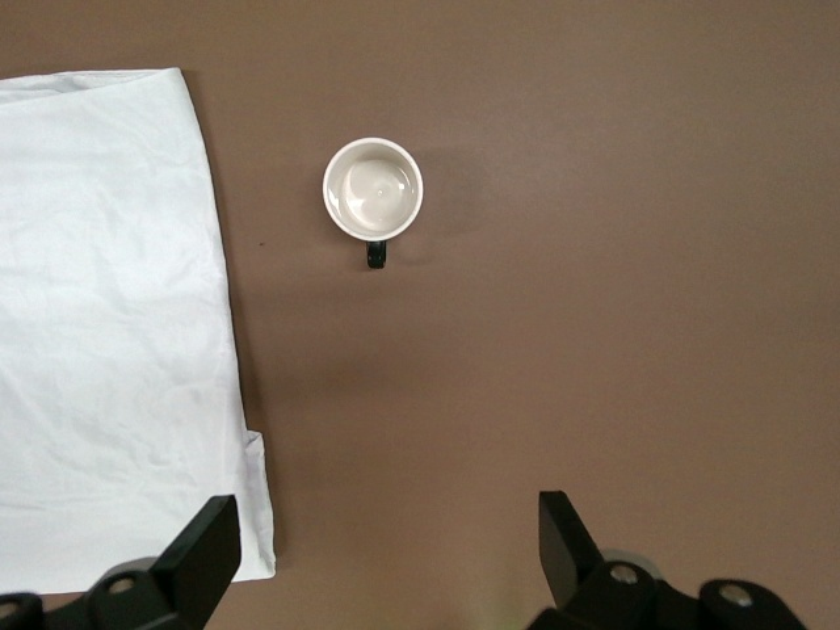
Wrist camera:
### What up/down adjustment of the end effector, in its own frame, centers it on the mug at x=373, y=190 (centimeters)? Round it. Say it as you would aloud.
fifteen centimetres up

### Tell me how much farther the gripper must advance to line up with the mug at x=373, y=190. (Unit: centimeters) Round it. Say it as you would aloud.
forty-one centimetres

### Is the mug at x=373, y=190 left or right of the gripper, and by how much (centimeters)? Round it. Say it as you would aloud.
four centimetres to the left

